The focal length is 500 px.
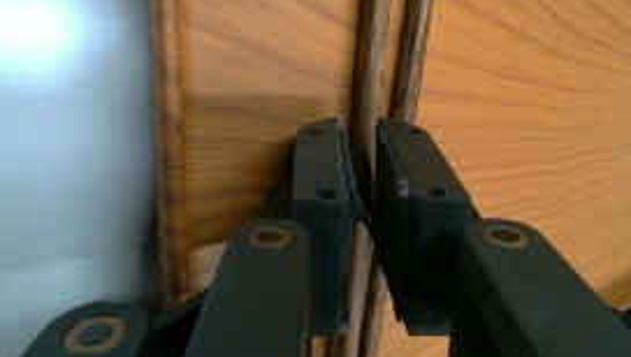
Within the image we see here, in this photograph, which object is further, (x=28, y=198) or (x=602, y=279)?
(x=602, y=279)

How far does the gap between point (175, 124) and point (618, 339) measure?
0.218ft

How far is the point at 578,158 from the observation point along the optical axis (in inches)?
7.12

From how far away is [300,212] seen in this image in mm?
75

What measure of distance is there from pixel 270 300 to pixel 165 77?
1.55 inches

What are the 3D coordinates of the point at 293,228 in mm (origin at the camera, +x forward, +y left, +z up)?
(73, 3, -7)

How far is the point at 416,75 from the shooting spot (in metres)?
0.12

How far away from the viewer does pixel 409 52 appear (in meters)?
0.12

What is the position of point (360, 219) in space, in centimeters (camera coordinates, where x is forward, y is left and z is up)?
(9.3, -0.8, -0.7)

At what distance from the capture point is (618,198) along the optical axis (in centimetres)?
20.8

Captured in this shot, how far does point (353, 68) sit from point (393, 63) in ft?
0.05

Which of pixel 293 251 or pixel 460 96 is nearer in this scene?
pixel 293 251

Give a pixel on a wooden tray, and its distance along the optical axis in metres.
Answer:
(550, 59), 0.160 metres

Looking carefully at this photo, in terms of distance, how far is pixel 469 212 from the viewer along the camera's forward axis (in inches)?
3.01

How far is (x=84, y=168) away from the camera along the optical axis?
3.17 inches

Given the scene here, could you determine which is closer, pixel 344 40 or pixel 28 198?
pixel 28 198

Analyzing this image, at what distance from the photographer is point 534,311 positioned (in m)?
0.06

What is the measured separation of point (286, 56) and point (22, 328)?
0.06 m
